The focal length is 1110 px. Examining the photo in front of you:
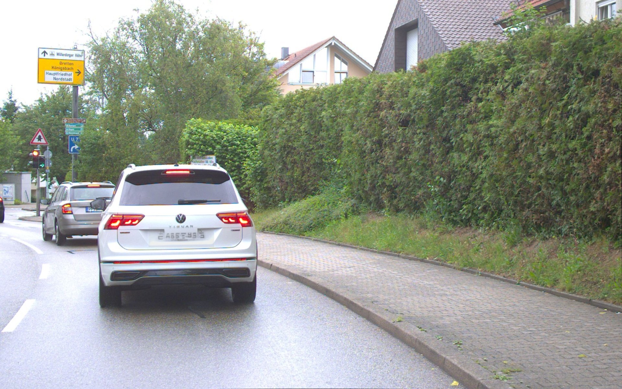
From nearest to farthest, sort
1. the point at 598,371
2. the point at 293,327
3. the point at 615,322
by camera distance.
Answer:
the point at 598,371, the point at 615,322, the point at 293,327

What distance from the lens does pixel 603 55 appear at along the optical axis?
42.1 feet

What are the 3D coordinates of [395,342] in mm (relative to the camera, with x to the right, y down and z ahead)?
(792, 1380, 10143)

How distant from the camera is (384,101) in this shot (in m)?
22.0

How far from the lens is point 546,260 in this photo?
13.6 meters

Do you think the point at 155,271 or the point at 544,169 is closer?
the point at 155,271

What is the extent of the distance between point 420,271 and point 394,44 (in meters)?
39.9

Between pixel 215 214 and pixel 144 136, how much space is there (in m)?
32.8

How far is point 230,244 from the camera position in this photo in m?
12.0

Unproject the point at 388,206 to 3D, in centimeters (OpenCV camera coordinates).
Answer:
(163, 31, 2267)

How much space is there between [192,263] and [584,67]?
5163 mm

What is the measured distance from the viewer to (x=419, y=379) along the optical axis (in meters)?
8.30

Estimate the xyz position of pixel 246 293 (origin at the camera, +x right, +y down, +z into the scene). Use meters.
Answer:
(-0.69, 1.13, 12.31)

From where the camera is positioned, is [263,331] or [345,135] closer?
[263,331]

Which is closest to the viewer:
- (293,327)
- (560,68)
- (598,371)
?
(598,371)

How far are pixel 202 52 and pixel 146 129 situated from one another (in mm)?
3941

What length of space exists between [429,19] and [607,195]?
37.3m

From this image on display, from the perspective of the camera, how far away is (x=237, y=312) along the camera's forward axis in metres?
12.5

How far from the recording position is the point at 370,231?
2135cm

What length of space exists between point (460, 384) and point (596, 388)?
1.07 meters

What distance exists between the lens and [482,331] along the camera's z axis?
9.92 meters

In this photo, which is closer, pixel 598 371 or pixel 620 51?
pixel 598 371

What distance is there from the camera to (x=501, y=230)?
16414mm
